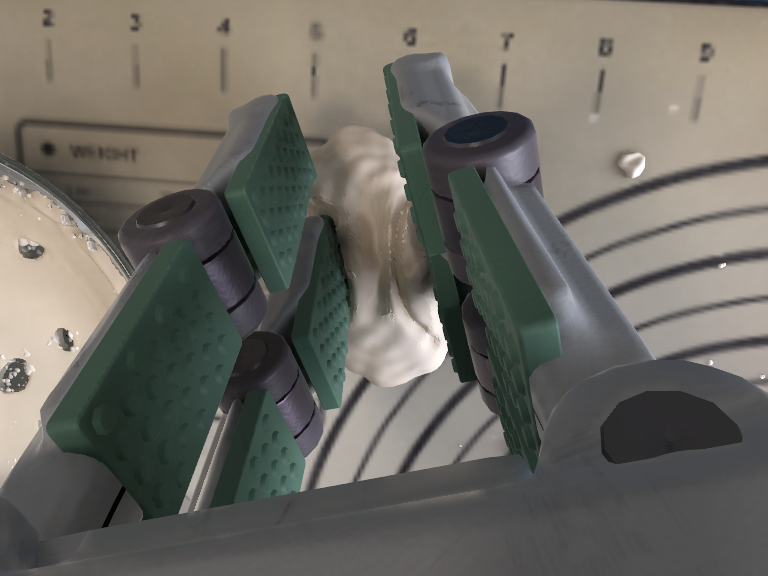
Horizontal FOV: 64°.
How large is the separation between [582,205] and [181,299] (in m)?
0.123

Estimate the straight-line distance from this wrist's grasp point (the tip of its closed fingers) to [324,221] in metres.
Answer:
0.019

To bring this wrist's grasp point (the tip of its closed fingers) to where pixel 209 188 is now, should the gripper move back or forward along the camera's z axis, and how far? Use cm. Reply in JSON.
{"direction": "back", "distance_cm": 3.0}

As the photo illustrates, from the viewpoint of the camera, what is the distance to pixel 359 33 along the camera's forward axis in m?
0.164

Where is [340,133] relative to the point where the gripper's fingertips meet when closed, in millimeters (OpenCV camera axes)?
(-7, -22, 14)

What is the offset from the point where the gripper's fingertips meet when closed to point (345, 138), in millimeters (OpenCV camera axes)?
(-5, -20, 13)

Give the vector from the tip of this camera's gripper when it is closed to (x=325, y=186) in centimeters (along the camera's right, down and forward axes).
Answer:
(-1.0, -0.9, 1.5)

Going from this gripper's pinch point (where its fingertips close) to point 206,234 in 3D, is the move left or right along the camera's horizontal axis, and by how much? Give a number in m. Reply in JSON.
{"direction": "left", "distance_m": 0.022}

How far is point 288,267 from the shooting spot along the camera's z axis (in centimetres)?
10.7

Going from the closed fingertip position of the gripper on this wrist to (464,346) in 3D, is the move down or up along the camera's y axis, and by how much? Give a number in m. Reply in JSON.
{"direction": "down", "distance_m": 0.025}

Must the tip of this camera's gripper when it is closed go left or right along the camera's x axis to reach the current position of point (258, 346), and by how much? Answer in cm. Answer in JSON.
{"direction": "left", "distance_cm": 1.9}

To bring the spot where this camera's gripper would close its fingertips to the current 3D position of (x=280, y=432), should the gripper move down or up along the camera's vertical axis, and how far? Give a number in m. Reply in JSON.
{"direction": "down", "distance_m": 0.039}

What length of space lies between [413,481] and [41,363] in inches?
7.09

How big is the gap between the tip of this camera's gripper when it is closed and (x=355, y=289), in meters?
0.020

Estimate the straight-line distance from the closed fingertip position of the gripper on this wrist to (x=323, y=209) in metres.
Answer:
0.020

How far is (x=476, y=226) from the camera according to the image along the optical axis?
0.067 m

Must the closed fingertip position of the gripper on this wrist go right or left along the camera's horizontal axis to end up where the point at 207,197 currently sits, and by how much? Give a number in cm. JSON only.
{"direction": "left", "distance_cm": 2.3}

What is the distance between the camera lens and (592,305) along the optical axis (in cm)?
5.8

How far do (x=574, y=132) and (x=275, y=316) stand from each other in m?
0.098

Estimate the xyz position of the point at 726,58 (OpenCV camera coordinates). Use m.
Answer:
(0.088, -0.059, 0.156)
